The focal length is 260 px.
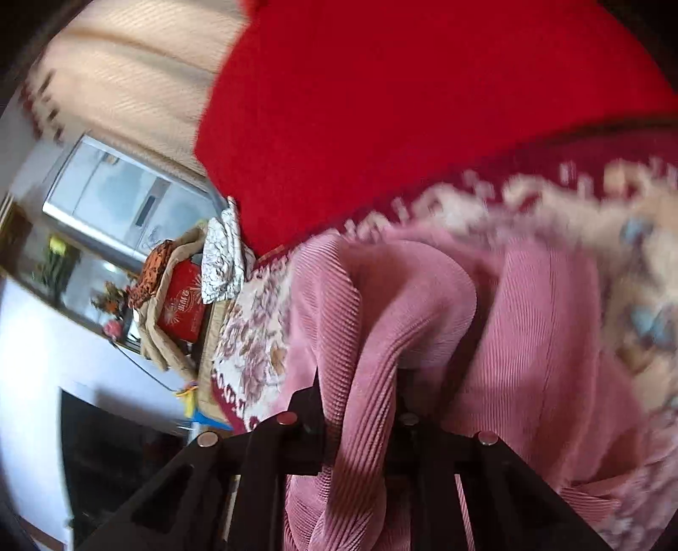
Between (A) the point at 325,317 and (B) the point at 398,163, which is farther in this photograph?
(B) the point at 398,163

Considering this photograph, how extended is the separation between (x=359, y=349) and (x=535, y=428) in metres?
0.097

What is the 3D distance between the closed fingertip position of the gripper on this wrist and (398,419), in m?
0.053

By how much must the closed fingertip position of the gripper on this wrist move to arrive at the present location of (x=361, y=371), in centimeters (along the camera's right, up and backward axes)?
(0.5, 1.3, 4.7)

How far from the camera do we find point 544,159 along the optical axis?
0.520 ft

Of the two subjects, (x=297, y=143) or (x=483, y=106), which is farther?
(x=297, y=143)

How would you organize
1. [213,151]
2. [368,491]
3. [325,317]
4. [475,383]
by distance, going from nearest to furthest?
[368,491]
[325,317]
[475,383]
[213,151]

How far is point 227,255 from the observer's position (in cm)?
78.7

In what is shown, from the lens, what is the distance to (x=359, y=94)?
291 mm

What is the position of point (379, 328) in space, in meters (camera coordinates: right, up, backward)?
(0.013, -0.011, -0.091)

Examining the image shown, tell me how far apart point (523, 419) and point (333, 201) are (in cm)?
43.5

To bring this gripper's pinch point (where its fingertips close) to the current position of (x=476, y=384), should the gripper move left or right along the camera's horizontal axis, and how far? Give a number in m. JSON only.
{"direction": "right", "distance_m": 0.068}

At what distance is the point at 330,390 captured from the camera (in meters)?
0.084

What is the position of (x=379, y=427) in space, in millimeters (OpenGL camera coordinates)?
(11, -39, -72)

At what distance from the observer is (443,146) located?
263 mm

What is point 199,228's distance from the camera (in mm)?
993

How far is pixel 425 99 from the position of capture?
23.8 centimetres

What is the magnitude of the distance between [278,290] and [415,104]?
364mm

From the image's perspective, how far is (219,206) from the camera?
1172mm

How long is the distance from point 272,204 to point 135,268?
3.942 feet

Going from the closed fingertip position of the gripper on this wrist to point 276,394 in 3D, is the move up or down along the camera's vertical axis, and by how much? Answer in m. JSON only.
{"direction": "down", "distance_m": 0.092}

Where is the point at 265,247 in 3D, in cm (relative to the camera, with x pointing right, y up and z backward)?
(-23.6, 15.4, -74.8)

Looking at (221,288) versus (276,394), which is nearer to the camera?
(276,394)

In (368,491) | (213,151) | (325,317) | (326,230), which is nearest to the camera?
(368,491)

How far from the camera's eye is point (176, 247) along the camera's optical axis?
0.849 m

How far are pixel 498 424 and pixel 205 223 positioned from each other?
3.979ft

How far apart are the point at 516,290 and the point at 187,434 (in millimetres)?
2016
